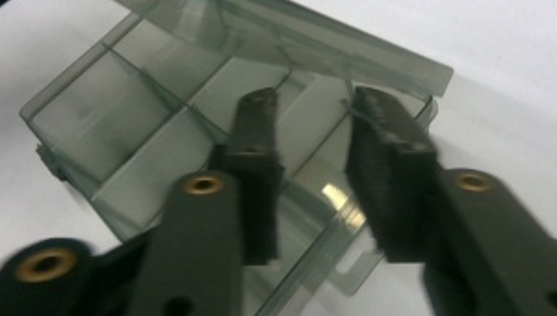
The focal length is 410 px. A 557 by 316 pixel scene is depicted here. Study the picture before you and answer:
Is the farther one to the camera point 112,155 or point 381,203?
point 112,155

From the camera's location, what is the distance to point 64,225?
24.1 centimetres

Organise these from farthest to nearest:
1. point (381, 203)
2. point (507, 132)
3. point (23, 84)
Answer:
point (23, 84), point (507, 132), point (381, 203)

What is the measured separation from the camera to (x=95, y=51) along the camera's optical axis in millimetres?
251

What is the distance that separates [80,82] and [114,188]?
99mm

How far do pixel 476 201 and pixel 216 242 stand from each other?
0.146 feet

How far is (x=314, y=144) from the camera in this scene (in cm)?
20.9

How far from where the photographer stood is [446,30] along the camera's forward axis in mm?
229

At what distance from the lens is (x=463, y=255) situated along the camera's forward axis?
6.4 cm

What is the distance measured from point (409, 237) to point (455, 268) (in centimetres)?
1.6

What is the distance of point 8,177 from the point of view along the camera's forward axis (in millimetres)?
276

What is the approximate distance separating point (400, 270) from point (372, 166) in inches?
4.02

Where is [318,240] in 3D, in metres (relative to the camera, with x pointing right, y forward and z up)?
(0.014, 0.147, -0.030)

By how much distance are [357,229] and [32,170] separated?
0.754 ft

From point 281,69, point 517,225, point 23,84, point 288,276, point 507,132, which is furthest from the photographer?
point 23,84

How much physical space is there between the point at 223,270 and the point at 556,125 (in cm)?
19.0

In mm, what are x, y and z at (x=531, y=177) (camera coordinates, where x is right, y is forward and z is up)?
(113, 178, -9)

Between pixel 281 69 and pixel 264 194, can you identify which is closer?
pixel 264 194

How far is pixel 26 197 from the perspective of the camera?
26.2 centimetres

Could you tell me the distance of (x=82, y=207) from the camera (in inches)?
9.63

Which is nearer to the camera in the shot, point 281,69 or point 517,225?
point 517,225

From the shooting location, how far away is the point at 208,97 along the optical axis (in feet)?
0.675

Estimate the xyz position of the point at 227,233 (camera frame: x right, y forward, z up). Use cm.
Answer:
(-0.8, 6.5, -1.2)
